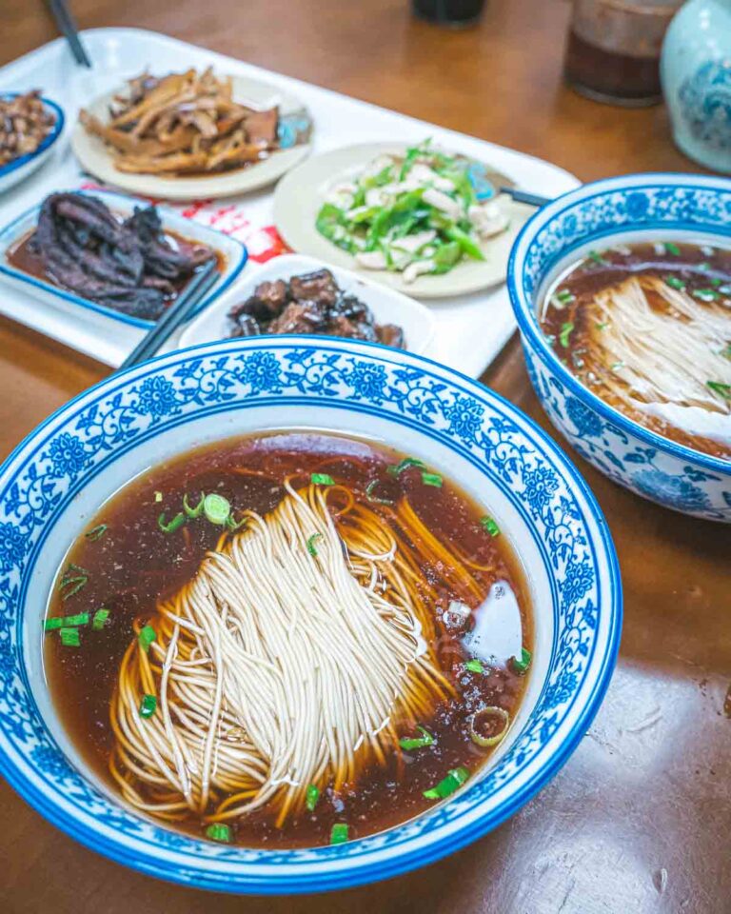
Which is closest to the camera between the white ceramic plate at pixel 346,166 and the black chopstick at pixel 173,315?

It's the black chopstick.

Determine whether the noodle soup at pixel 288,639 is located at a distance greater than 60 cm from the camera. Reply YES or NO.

NO

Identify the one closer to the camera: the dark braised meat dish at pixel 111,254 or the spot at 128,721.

The spot at 128,721 is in front.

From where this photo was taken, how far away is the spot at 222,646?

The camera is 43.7 cm from the spot at 222,646.

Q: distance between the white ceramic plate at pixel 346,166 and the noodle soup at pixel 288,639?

The distance is about 35.0 cm.

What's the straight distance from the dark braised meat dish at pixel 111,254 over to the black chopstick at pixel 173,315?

approx 6.5 cm

